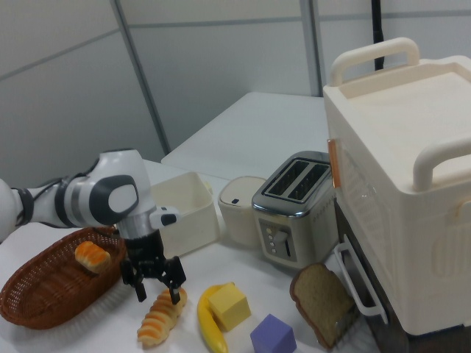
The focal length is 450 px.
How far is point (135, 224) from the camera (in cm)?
89.3
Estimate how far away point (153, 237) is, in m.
0.92
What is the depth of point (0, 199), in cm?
61.8
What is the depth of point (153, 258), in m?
0.94
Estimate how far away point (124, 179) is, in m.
0.84
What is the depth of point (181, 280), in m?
0.94
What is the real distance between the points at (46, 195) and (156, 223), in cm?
21.5
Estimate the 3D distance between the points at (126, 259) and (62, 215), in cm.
21.0
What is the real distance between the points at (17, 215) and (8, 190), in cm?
4.0
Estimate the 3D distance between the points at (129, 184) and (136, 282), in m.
0.26
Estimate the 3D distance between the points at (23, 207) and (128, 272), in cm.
29.3
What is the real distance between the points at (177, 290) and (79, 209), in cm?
28.5
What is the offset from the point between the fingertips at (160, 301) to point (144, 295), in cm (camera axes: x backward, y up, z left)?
-2.2, 0.7, 3.8
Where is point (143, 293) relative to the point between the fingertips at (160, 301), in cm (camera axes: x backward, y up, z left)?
-2.0, 1.1, 4.0
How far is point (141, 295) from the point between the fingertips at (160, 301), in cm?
4.6
